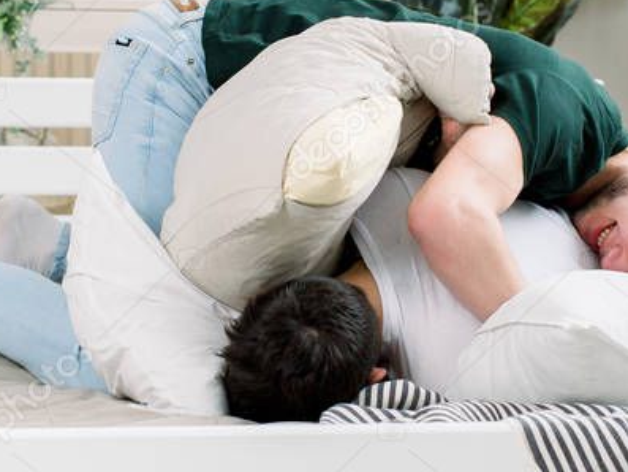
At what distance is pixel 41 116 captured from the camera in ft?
9.96

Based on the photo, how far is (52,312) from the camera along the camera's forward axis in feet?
6.34

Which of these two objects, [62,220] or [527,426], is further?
[62,220]

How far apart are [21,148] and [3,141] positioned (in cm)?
74

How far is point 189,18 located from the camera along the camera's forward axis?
2005 millimetres

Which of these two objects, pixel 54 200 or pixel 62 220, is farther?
pixel 54 200

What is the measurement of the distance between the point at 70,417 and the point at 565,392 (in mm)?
476

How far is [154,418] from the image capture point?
1626 millimetres

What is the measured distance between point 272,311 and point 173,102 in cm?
42

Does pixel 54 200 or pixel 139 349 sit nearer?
pixel 139 349

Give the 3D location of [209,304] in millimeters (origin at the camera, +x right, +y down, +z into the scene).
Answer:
(-102, 67, 1683)

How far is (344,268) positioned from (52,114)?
1378 mm

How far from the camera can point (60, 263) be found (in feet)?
7.37

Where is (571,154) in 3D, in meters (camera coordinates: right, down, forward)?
(0.28, -0.09, 1.83)

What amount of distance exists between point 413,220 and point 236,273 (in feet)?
0.59

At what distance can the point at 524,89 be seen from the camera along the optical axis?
5.94ft

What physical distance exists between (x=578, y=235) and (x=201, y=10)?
20.4 inches

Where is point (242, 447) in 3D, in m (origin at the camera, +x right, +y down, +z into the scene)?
(-0.06, 0.18, 1.47)

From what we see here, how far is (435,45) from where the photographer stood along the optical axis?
174 centimetres

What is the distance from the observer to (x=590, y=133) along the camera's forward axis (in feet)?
6.11

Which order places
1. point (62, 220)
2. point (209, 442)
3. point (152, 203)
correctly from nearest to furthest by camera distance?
point (209, 442), point (152, 203), point (62, 220)

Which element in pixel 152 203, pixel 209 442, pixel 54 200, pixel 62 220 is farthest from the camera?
pixel 54 200

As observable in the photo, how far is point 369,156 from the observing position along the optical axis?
5.13ft
